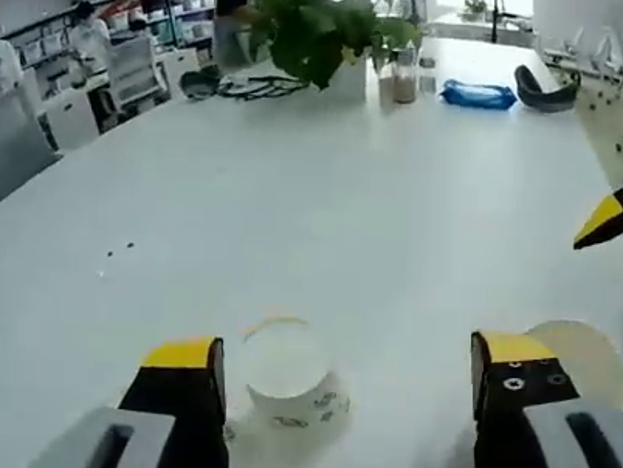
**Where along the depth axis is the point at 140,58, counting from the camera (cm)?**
226.0 cm

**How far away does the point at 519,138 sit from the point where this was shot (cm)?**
49.7 cm

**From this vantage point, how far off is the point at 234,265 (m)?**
0.349 m

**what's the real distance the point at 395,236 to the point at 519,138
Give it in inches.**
14.3 in

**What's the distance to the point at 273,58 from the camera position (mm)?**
684 mm

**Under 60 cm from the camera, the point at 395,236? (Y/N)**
Y

